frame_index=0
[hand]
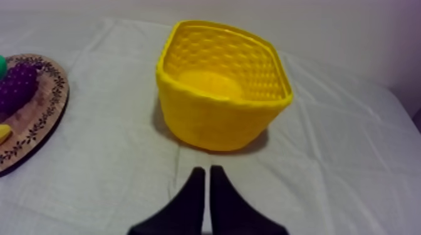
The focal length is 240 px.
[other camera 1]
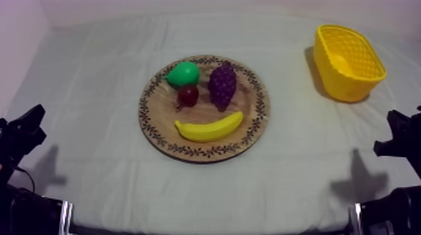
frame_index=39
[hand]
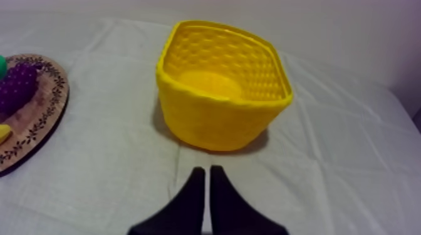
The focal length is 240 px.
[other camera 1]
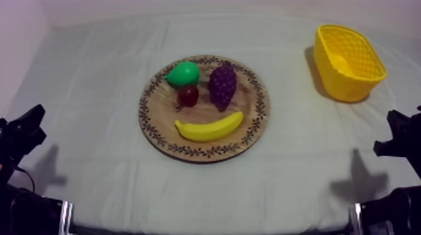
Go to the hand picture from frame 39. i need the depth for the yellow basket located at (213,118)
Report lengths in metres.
Estimated at 0.289 m.
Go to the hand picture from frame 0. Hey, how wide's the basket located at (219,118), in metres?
Best guess: 0.162 m.
